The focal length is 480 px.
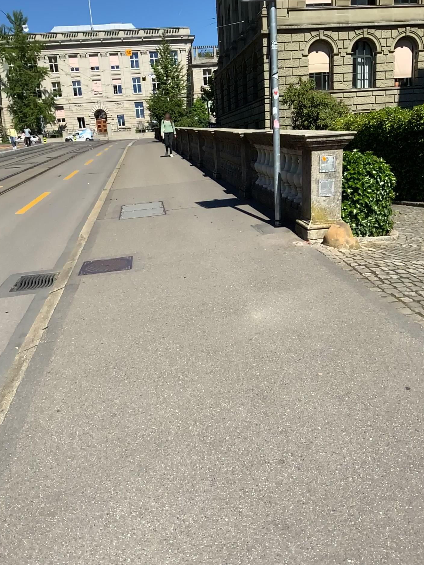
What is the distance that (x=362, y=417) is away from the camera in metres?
2.13

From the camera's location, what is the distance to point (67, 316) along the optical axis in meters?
3.60

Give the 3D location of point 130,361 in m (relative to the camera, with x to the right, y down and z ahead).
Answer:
(-0.48, 0.46, 2.83)

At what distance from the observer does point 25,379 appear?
8.97ft

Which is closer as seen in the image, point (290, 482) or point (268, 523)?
point (268, 523)

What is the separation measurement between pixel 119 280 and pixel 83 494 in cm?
262

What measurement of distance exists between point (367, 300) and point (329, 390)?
4.07 ft

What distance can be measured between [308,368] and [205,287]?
1.57 meters

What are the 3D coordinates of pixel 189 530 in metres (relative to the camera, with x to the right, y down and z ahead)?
(-0.08, 0.84, 1.63)

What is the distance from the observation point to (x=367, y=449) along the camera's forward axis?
1933mm

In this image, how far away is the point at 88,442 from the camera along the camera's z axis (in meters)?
2.14

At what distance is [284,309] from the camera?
3374 mm

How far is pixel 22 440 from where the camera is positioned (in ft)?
7.23

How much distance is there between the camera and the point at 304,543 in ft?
5.05

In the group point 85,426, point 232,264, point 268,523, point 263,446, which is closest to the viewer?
point 268,523

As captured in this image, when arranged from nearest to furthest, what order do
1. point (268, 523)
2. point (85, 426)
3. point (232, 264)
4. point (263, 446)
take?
point (268, 523) < point (263, 446) < point (85, 426) < point (232, 264)

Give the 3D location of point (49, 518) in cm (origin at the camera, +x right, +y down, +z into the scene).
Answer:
(-59, 86, 174)

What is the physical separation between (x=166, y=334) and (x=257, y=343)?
0.62m

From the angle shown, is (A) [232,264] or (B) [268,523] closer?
(B) [268,523]

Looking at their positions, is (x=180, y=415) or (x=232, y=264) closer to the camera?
(x=180, y=415)

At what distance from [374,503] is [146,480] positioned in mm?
845

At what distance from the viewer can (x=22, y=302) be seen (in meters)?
4.05

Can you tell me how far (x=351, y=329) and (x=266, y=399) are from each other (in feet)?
3.05
